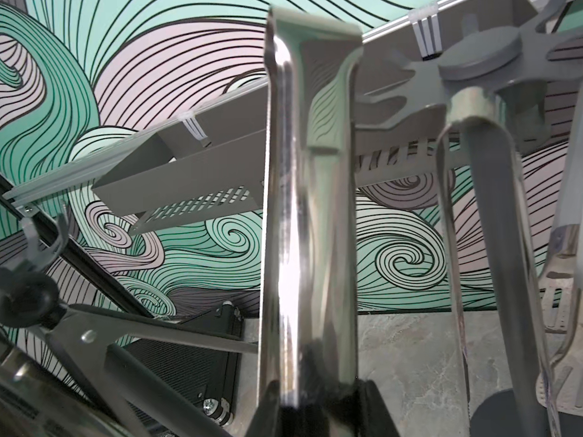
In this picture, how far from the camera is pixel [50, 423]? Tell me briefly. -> Measured from the camera, pixel [50, 423] is 16.0 centimeters away.
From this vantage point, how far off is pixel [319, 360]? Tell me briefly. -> The estimated depth of pixel [319, 360] from the camera is 8.6 centimeters.
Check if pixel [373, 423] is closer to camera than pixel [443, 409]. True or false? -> True
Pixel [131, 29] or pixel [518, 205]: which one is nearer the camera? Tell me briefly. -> Of pixel [131, 29] and pixel [518, 205], nearest the camera position is pixel [518, 205].
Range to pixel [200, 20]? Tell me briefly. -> Along the camera's viewing axis, pixel [200, 20] is 35.5 centimeters out.
